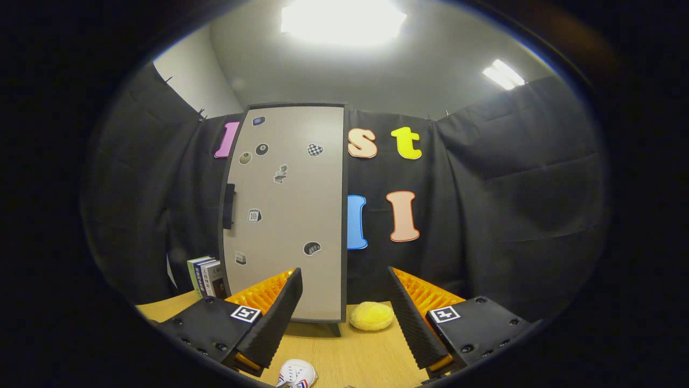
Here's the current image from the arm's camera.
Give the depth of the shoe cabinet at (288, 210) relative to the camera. 45.2 cm
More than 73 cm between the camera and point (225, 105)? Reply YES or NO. YES
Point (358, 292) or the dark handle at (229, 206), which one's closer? The dark handle at (229, 206)
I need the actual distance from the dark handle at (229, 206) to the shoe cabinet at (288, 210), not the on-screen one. 18.3 cm
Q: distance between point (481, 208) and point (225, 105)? 292.5 cm
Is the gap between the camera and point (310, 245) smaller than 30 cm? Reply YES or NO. NO
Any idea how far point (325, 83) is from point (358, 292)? 245.1 cm
